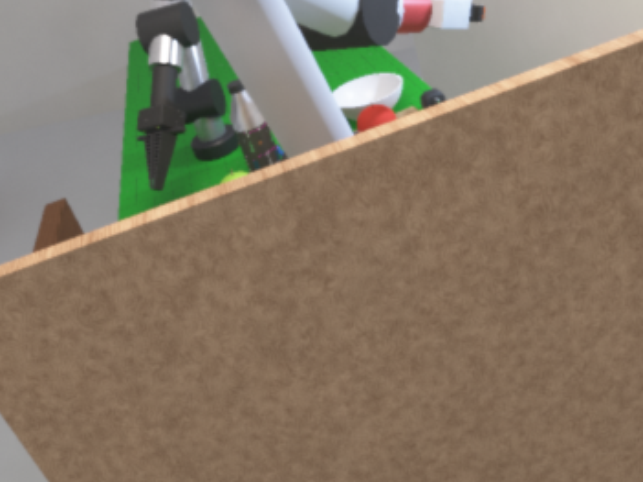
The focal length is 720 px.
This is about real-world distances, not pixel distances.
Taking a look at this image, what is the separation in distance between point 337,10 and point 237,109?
1.098ft

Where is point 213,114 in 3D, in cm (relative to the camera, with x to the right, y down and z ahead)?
(-20.7, -24.2, 135.9)

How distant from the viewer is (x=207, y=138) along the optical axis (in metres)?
1.392

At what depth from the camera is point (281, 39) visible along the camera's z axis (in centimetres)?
70.2

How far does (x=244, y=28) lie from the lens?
26.80 inches

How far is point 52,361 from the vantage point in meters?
0.610

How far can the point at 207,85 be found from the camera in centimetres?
134.2

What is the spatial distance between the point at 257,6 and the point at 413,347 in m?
0.353

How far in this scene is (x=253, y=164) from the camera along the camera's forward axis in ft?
3.995

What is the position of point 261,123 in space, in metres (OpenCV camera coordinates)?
(-0.101, -0.195, 1.185)

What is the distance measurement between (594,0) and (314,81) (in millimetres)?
867

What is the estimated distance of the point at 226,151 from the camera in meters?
1.392

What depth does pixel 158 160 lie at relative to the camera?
1.132m
